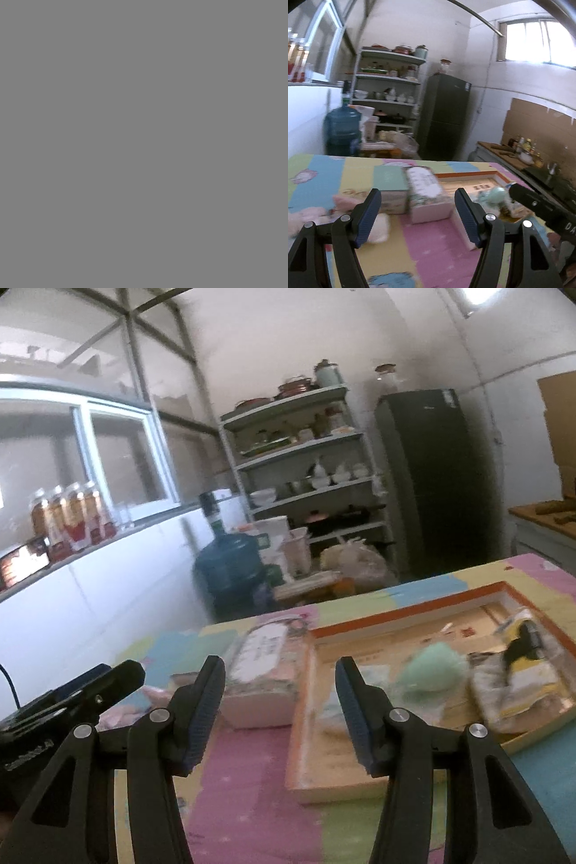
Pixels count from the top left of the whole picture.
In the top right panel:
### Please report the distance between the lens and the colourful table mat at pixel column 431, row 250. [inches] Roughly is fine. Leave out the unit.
7

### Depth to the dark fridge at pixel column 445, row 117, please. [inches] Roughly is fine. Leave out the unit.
80

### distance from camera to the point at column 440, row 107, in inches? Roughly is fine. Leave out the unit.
77

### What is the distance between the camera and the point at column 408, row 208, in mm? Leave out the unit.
238

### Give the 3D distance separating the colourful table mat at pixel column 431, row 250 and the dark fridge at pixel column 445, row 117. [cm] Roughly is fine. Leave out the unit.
195

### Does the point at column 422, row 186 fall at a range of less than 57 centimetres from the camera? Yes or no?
yes

